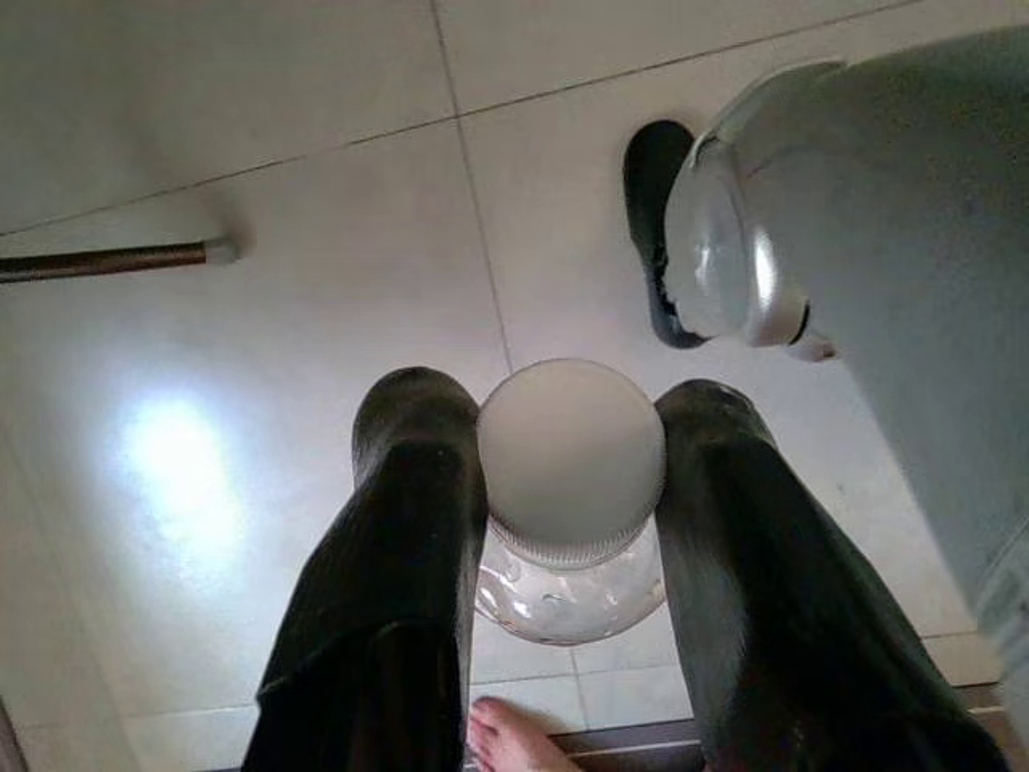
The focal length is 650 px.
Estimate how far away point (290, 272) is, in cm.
64.7
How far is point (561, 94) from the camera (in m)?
0.570
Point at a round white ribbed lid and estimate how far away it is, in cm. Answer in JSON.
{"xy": [573, 459], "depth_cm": 8.7}
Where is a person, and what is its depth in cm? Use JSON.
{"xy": [515, 742], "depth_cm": 71.8}
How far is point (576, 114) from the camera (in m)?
0.573
